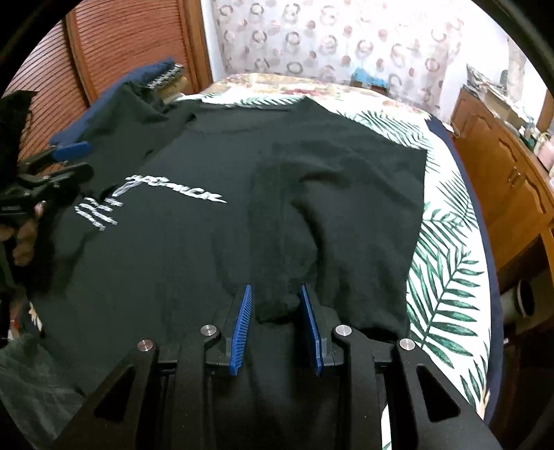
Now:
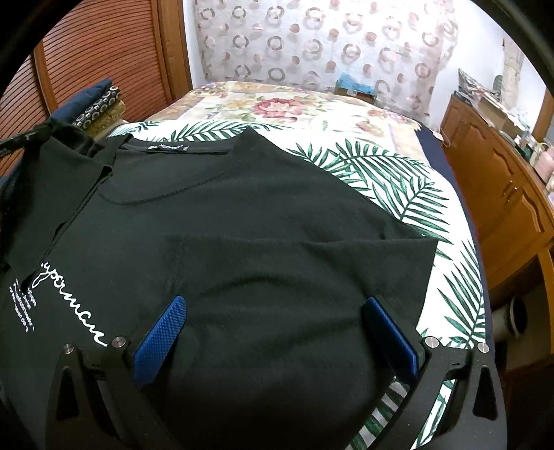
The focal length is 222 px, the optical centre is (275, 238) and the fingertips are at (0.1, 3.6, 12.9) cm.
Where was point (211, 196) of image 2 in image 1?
[288, 129]
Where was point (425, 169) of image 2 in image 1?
[422, 130]
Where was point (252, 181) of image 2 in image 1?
[313, 123]
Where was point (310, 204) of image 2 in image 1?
[350, 135]
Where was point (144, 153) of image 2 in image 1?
[222, 109]
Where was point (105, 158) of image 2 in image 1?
[185, 112]
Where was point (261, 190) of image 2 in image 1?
[320, 128]
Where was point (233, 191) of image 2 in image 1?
[302, 127]
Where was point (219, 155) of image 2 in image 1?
[285, 111]
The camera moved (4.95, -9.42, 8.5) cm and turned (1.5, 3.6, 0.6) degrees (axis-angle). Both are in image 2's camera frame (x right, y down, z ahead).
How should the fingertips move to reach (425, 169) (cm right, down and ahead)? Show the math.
Match in image 1: (422, 130)
Lens distortion: too large to triangulate
Estimated depth: about 21.0 cm
Right of the camera: about 18.0 cm
Down from the camera: about -8.2 cm
From the fingertips = (right, down, depth) - fingertips = (18.0, -8.2, 21.0) - (0.1, 3.6, 12.9) = (17.9, -11.8, 8.1) cm
Is that point where the fingertips would close? no
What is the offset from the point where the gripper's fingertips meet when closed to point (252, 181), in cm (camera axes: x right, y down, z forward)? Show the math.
Match in image 1: (313, 123)
Lens distortion: too large to triangulate
Estimated depth: about 17.5 cm
Right of the camera = (x - centre x) * depth / focal length = (252 - 275) * 17.5 / 222 = -1.8 cm
Down from the camera = (y - centre y) * depth / focal length = (181 - 238) * 17.5 / 222 = -4.5 cm
From the fingertips = (right, down, depth) - fingertips = (-1.8, -4.5, 17.5) - (0.1, 3.6, 12.9) = (-1.9, -8.1, 4.6) cm
Is that point where the fingertips would close? no
